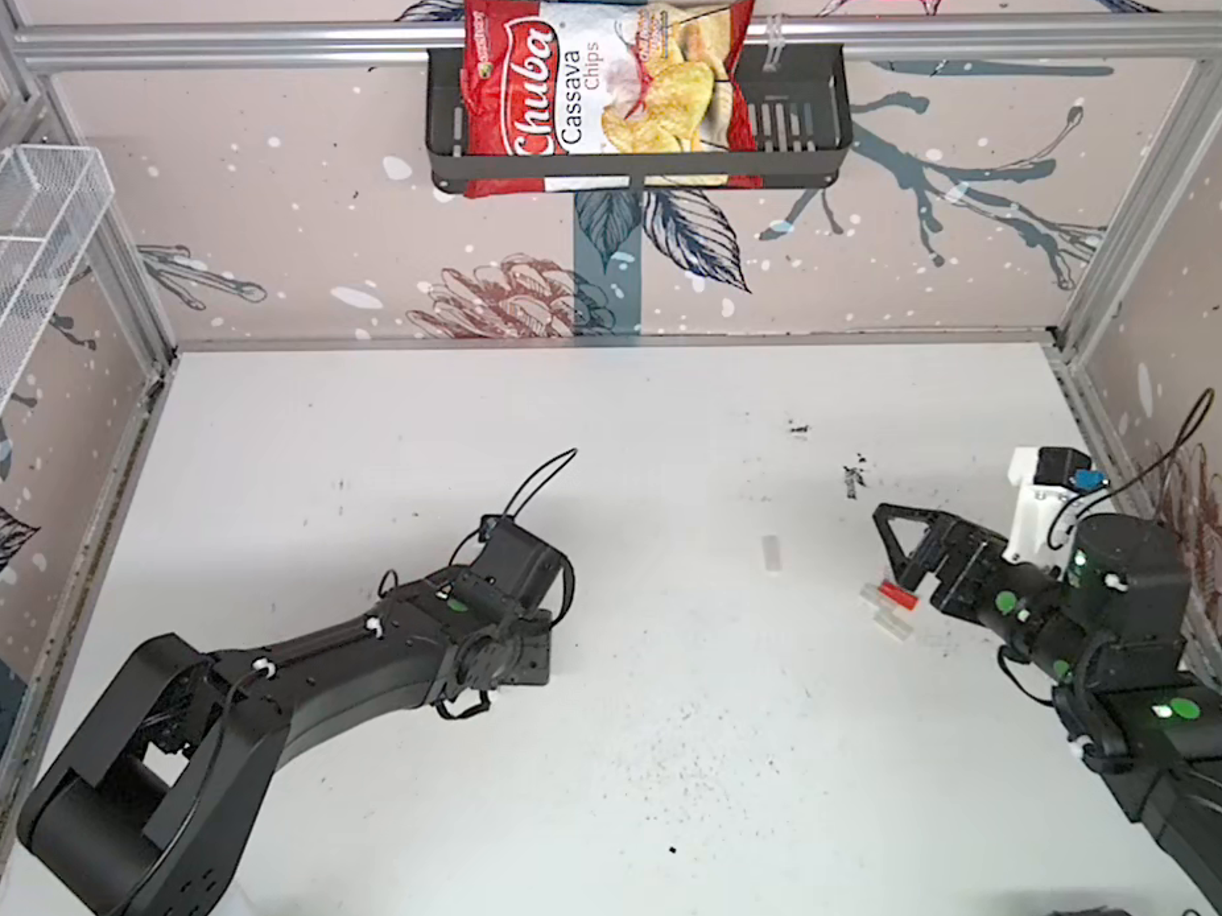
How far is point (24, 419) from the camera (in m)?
0.999
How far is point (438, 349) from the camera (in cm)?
125.4
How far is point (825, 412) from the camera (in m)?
1.167
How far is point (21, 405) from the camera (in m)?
1.001
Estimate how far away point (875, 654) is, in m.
0.961
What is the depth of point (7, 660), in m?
0.956
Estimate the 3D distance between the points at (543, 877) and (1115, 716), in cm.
47.8
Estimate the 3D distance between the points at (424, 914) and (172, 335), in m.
0.802
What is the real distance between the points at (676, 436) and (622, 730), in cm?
35.8
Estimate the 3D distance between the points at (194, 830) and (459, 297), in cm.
86.0
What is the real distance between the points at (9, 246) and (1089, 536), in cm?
92.7
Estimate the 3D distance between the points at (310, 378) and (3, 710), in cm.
48.5
